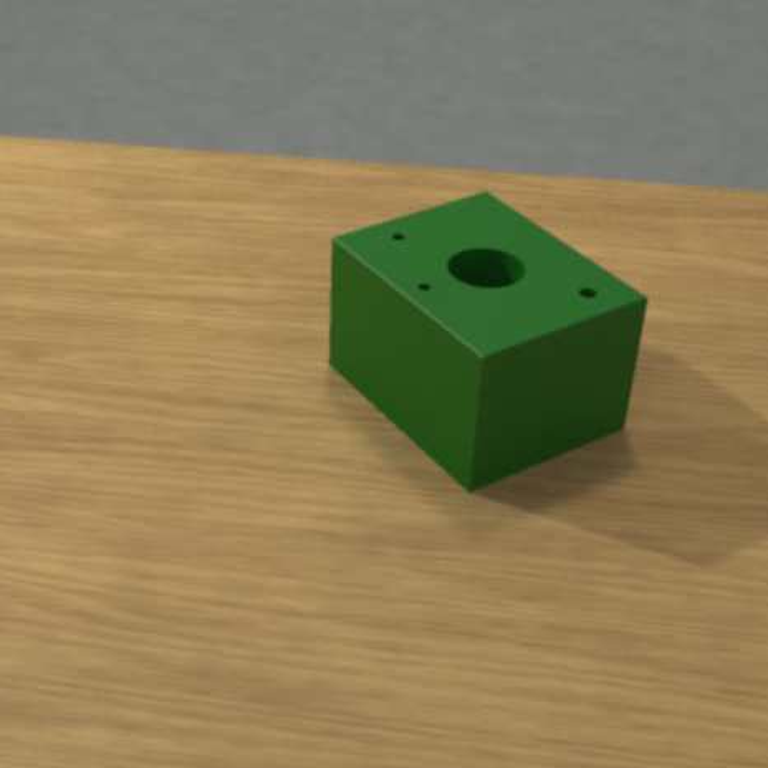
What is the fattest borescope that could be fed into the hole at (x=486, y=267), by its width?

2.9 cm

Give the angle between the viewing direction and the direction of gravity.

54°

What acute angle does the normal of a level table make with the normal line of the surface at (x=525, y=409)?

90°

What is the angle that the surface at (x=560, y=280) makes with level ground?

0°

